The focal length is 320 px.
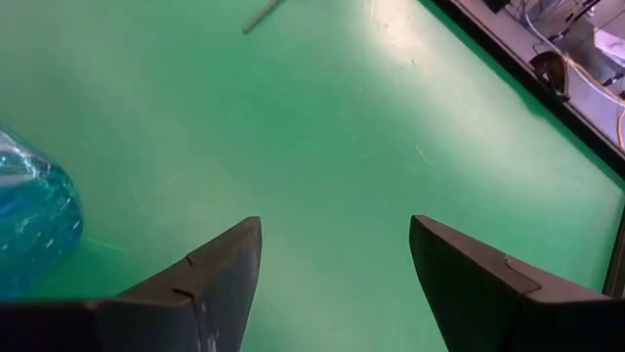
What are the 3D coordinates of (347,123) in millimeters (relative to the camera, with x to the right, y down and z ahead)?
(33, -48, 297)

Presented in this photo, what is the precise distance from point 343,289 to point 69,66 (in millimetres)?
260

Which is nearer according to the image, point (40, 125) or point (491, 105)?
point (40, 125)

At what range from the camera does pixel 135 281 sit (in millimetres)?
188

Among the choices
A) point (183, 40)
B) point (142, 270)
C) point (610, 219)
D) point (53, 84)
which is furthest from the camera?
point (610, 219)

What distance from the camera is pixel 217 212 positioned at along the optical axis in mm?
221

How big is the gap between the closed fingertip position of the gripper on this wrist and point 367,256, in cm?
14.7

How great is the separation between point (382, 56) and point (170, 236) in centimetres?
29.1

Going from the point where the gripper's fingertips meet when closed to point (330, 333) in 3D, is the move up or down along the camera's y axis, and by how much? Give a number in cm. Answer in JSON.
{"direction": "down", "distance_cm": 8.8}

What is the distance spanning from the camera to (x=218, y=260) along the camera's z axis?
0.224 feet

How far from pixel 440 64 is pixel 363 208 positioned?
241 mm

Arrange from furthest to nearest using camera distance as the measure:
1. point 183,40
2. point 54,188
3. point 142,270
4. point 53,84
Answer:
point 183,40 → point 53,84 → point 142,270 → point 54,188

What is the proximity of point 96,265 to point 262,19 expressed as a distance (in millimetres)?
264

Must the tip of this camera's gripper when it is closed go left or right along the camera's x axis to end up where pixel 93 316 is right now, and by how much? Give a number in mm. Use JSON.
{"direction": "left", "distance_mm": 33}

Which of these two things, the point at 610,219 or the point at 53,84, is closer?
the point at 53,84

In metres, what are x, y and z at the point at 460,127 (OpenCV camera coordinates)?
(0.166, -0.053, 0.350)

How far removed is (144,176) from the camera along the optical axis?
0.216m

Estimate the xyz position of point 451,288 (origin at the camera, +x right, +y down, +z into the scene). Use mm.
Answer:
(37, 30, 83)

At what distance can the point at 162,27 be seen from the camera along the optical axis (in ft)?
0.903

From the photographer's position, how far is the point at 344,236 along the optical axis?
24.6 centimetres

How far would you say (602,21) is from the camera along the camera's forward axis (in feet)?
9.144

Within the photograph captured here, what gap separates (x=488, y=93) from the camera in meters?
0.399

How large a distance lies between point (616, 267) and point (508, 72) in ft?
0.879

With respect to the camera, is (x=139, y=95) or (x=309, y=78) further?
(x=309, y=78)

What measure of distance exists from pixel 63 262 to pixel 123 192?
0.167 ft

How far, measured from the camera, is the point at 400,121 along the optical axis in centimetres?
32.2

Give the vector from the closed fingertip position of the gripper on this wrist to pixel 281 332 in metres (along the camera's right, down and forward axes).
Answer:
(-0.030, 0.083, 0.093)
